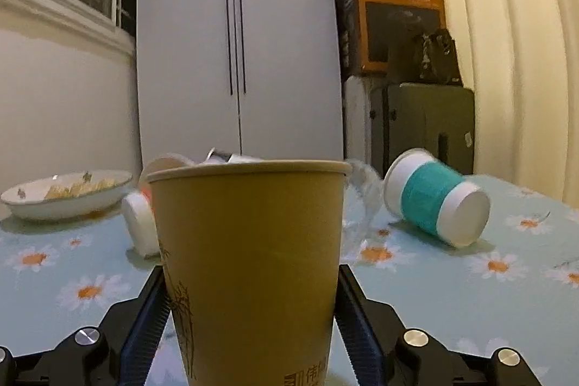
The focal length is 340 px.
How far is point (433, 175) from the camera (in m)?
0.271
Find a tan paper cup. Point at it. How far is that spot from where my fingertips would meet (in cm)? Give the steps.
Where the fingertips would meet: pixel (252, 275), depth ≈ 13.1 cm
Tan paper cup: pixel (249, 236), depth ≈ 8.4 cm
Ahead = object depth − fingertip depth = 8.4 − 13.1 = -4.7 cm
Right of the fingertips ≈ -0.1 cm
Down from the fingertips ≈ -2.3 cm
Straight-line distance = √(ahead² + right² + down²) = √((-4.7)² + (-0.1)² + (-2.3)²) = 5.2 cm
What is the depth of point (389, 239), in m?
0.286
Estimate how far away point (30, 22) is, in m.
0.728
